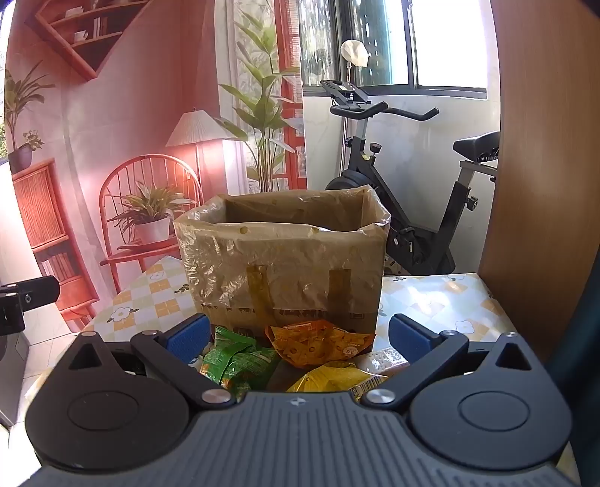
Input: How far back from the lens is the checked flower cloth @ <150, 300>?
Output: Seen from the camera, the checked flower cloth @ <150, 300> lies at a depth of 60.0 centimetres.
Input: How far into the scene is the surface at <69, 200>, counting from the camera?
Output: The surface at <69, 200> has a depth from the camera of 72.9 centimetres.
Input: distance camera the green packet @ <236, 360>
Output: The green packet @ <236, 360> has a depth from the camera of 34.4 centimetres.
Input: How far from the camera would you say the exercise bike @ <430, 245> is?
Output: From the lens, the exercise bike @ <430, 245> is about 110.8 centimetres away.
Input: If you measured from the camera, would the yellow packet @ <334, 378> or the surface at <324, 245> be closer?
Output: Depth-wise, of the yellow packet @ <334, 378> and the surface at <324, 245>, the nearer is the yellow packet @ <334, 378>.
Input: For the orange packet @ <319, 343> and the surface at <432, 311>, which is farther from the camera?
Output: As for the orange packet @ <319, 343> and the surface at <432, 311>, the farther away is the surface at <432, 311>.
